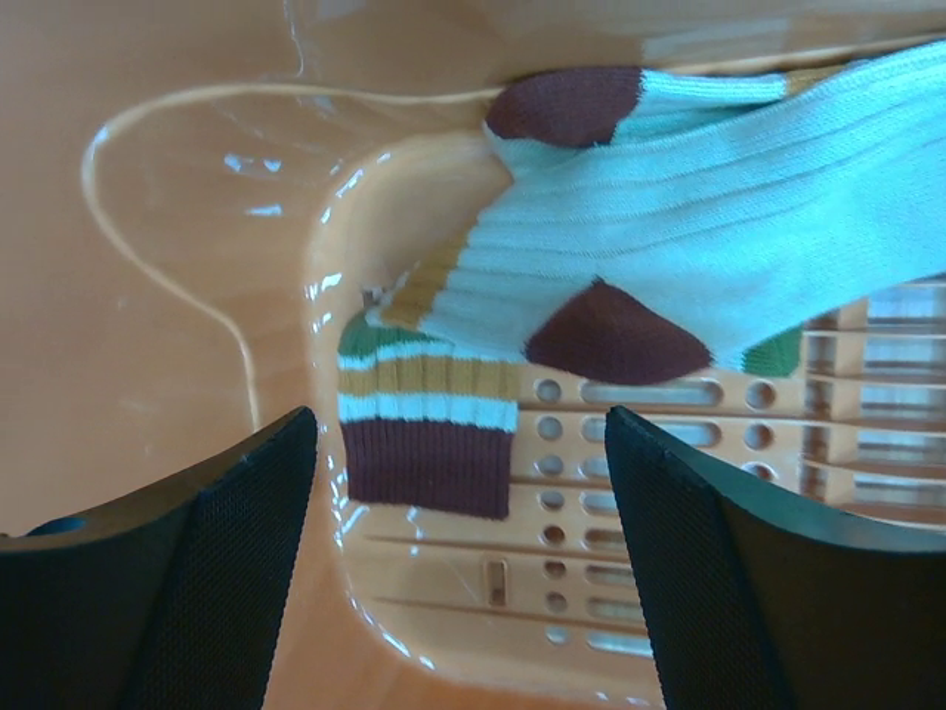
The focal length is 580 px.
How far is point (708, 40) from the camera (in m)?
0.145
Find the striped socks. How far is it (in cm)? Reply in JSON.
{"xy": [665, 237], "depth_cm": 17.1}
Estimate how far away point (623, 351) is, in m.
0.151
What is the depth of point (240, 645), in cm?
10.0
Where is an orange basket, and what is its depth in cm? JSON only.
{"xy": [192, 295], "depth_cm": 18.9}
